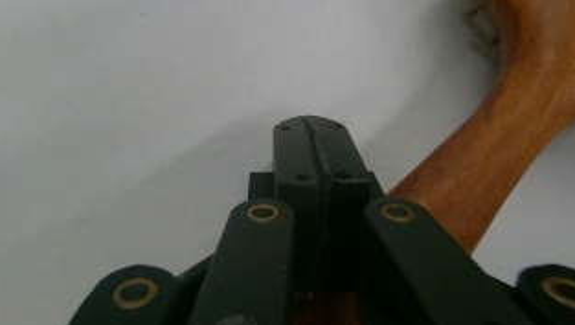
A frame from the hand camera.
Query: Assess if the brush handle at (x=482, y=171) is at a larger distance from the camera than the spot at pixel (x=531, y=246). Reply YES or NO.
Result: NO
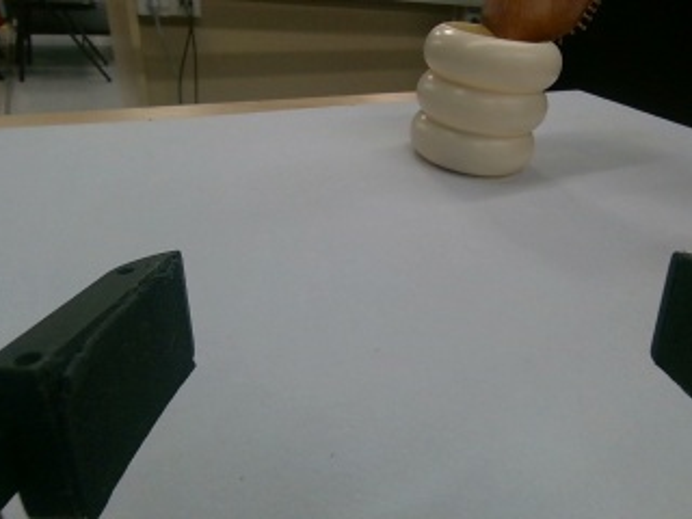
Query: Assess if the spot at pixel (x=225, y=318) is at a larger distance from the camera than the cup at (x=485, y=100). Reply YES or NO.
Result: NO
